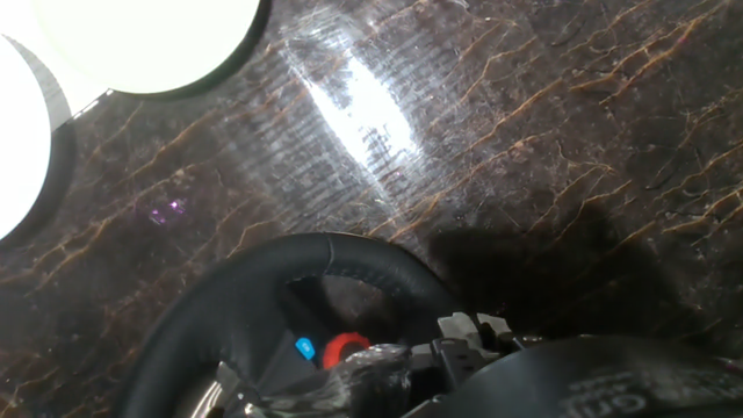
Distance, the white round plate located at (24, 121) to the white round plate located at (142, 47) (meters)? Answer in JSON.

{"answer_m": 0.114}

